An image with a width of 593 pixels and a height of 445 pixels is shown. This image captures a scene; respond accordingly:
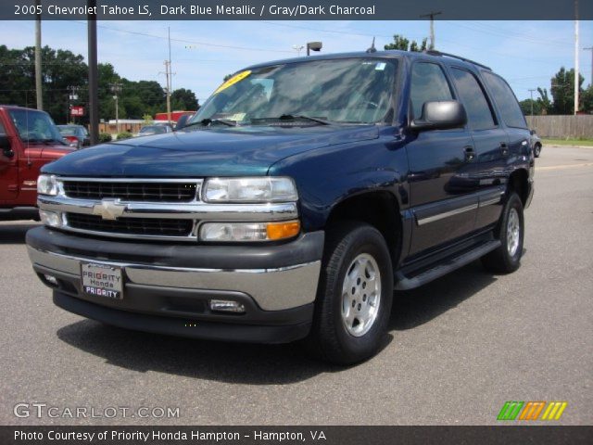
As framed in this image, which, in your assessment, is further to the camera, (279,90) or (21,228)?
(21,228)

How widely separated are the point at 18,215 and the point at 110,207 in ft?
18.3

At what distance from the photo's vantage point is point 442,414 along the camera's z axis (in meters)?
3.17

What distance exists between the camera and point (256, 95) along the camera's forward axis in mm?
4949

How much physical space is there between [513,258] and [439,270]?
2.08 metres

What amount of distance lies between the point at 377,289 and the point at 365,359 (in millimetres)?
447

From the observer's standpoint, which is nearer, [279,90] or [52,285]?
[52,285]

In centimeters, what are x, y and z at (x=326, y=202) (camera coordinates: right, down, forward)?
(17, -11, 345)

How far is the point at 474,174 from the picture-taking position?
17.4 feet

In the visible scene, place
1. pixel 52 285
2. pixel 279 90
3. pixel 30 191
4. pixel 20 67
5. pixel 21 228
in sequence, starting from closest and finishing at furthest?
1. pixel 52 285
2. pixel 279 90
3. pixel 30 191
4. pixel 21 228
5. pixel 20 67

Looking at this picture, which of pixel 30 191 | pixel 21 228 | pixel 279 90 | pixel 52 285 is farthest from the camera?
pixel 21 228

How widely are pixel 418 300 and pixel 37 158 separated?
5.75m

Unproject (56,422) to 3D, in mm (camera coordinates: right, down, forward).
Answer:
(-1188, 991, 3090)

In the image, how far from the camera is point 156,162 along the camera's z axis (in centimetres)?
344

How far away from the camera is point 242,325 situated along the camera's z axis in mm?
3336

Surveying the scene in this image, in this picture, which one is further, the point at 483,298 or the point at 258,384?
the point at 483,298

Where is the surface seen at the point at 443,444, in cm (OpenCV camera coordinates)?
(68, 103, 290)

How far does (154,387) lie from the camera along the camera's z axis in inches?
137

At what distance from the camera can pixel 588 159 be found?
29.6 meters

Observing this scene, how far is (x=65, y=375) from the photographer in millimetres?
3674

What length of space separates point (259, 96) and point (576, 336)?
2.93 m

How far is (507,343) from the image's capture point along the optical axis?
4.25m

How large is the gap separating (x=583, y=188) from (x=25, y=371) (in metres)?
14.7
